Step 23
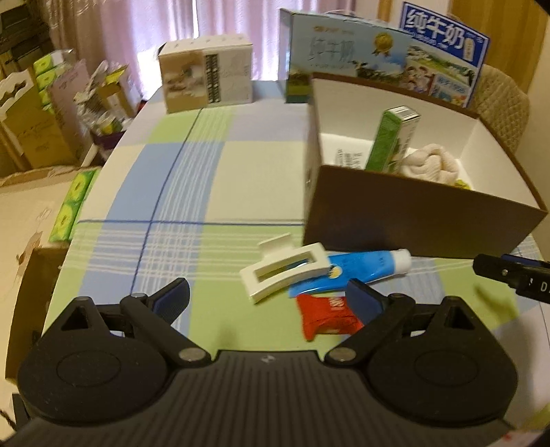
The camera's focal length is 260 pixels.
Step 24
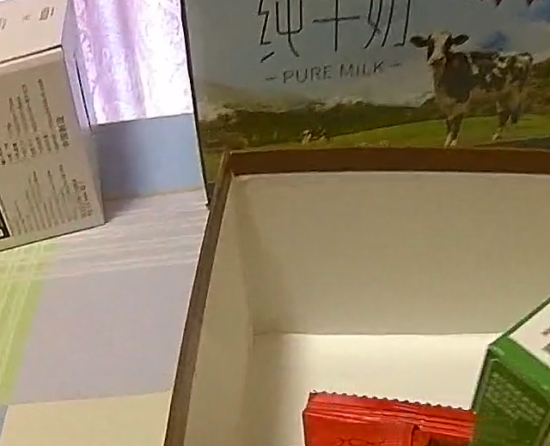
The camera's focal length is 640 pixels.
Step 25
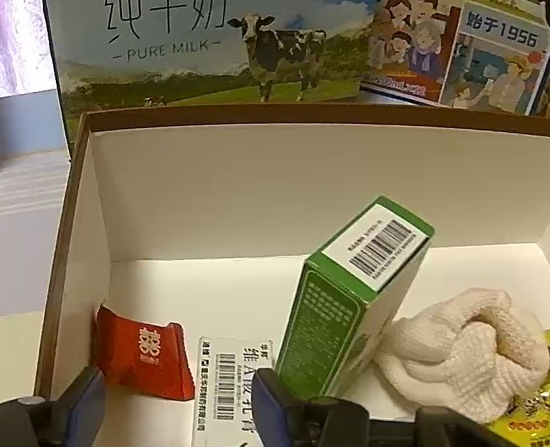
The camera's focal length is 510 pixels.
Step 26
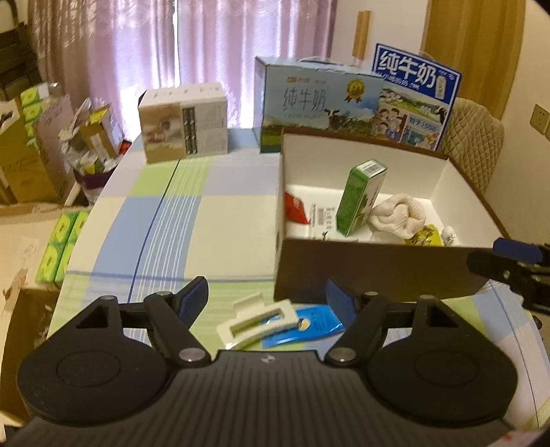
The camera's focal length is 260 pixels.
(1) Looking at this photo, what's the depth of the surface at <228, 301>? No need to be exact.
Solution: Depth: 306 millimetres.
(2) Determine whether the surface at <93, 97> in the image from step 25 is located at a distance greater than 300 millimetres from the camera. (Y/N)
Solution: Y.
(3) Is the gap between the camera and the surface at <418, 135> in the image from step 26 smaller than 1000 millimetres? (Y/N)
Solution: Y.
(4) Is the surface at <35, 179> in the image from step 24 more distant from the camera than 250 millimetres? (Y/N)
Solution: Y.
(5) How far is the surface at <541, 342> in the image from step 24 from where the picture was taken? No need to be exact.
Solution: Somewhere near 180 millimetres.
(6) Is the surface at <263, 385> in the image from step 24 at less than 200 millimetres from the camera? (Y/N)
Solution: N.
